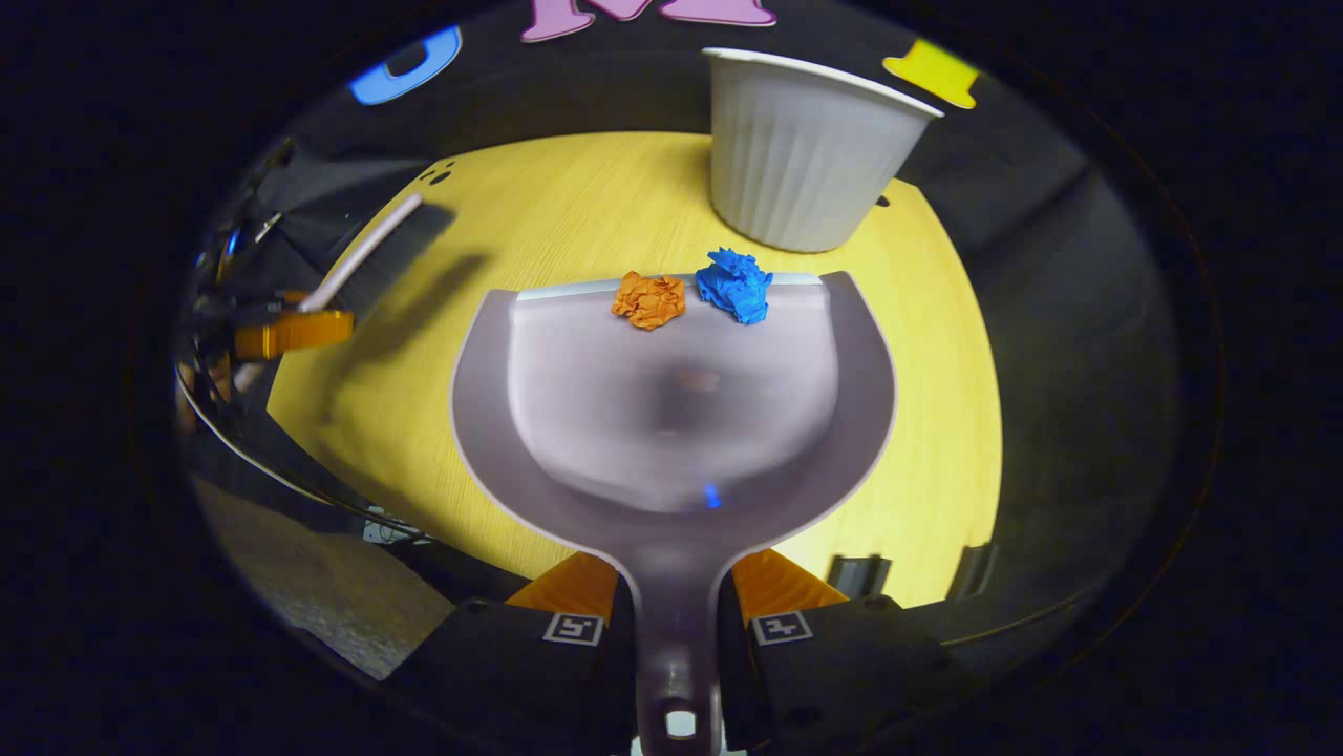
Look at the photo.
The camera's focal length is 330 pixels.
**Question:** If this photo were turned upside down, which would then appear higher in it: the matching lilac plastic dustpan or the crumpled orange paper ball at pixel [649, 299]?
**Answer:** the matching lilac plastic dustpan

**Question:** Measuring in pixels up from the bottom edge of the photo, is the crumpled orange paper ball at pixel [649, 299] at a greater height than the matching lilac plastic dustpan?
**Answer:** yes

